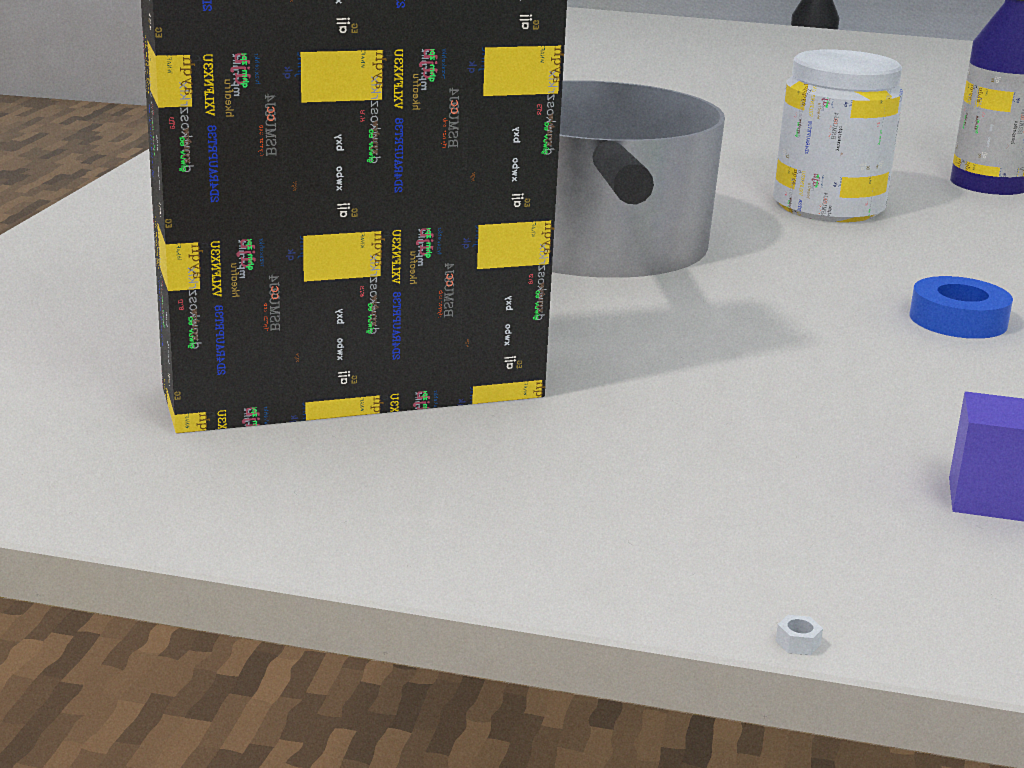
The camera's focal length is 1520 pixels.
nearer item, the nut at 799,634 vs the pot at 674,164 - the nut
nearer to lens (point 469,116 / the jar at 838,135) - point 469,116
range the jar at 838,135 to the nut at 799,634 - 0.594 m
